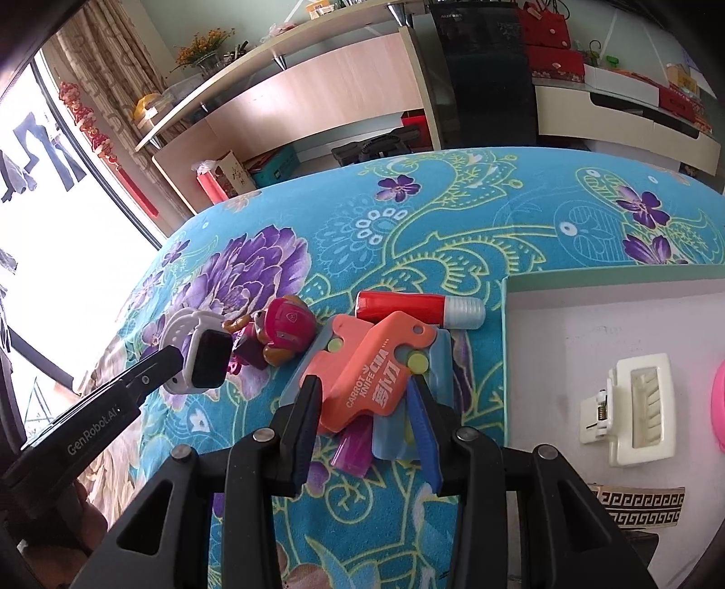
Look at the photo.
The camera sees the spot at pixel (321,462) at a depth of 5.4 inches.
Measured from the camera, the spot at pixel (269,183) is 53.0 inches away.
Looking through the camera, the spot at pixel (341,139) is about 54.3 inches away.
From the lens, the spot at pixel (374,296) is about 6.5 inches away.
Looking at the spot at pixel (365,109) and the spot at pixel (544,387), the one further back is the spot at pixel (365,109).
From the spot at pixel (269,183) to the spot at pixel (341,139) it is 19.2 inches.
